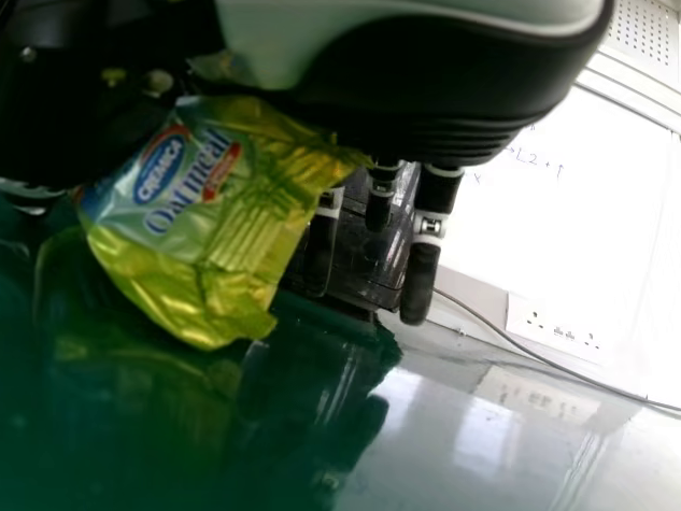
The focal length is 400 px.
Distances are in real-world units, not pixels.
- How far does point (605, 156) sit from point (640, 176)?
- 88 millimetres
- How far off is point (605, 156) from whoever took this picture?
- 675 millimetres
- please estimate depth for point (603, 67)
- 678 millimetres
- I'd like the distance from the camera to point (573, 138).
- 693 millimetres
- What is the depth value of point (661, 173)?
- 652 millimetres
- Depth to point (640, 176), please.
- 657 millimetres
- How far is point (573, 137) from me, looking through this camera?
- 693 millimetres
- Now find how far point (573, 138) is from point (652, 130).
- 200 millimetres
